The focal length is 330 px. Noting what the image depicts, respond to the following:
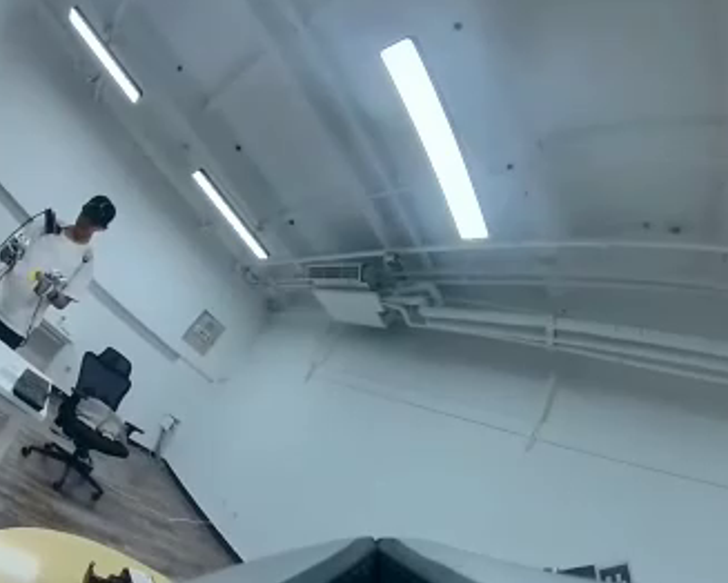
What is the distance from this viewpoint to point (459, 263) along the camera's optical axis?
368.2 cm

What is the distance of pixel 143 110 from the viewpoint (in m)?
3.995

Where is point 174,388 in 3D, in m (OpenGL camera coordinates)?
(-3.007, -1.425, -4.764)

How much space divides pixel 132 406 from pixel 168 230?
268.8 centimetres

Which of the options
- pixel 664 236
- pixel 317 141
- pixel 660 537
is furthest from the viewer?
pixel 317 141

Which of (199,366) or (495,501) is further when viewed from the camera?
(199,366)

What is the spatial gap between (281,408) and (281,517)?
144.3 centimetres

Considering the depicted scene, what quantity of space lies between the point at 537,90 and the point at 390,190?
150.7 cm

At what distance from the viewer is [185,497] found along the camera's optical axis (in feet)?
11.746

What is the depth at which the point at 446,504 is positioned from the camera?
227.1cm

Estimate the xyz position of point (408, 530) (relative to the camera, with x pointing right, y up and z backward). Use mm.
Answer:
(353, -1902, -2233)

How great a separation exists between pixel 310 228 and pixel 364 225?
86.3 centimetres

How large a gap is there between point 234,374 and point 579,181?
519.1cm

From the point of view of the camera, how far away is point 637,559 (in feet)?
4.434

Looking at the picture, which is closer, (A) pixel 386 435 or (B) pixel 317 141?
(A) pixel 386 435

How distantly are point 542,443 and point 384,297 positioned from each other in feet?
6.972

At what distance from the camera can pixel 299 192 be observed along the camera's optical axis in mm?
4109

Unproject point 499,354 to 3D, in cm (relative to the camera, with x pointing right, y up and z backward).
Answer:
(133.7, -59.3, -310.8)

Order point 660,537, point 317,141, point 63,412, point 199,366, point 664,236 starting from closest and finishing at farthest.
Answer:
point 660,537 < point 63,412 < point 664,236 < point 317,141 < point 199,366

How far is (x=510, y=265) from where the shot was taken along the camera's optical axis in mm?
3349

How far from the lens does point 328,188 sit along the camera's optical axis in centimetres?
384.8

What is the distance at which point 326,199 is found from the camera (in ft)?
13.050

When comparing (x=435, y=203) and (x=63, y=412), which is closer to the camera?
(x=63, y=412)
